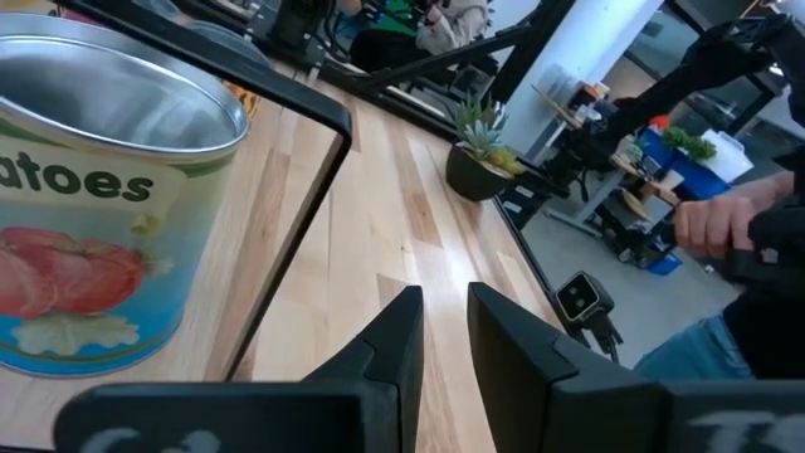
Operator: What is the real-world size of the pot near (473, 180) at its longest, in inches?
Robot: 3.5 inches.
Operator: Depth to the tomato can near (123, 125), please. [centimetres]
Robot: 11.0 centimetres.
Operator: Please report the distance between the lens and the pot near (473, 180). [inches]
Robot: 22.7 inches.
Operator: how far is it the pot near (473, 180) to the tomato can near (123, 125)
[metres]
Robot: 0.498 metres.
